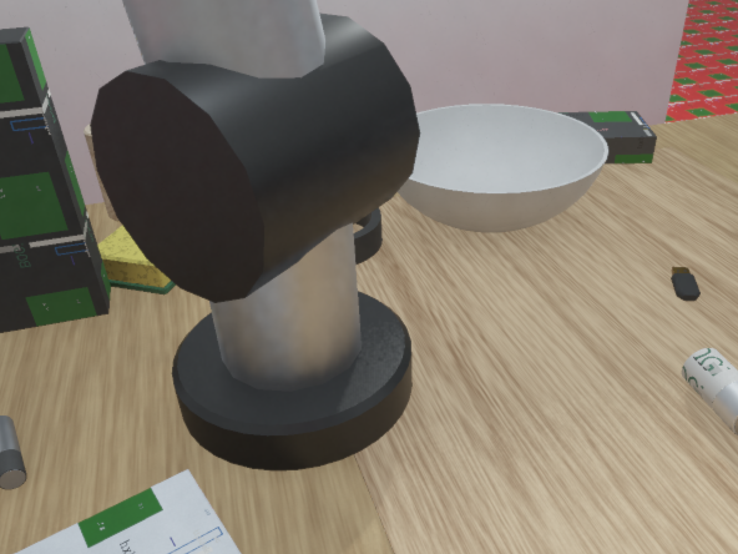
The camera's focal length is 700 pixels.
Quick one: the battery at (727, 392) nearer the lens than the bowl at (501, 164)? Yes
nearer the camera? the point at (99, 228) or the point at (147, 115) point at (147, 115)
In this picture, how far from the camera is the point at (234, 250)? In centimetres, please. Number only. 30.8
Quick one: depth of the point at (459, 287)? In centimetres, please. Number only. 52.8
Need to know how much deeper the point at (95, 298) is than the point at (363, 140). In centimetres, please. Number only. 18.3
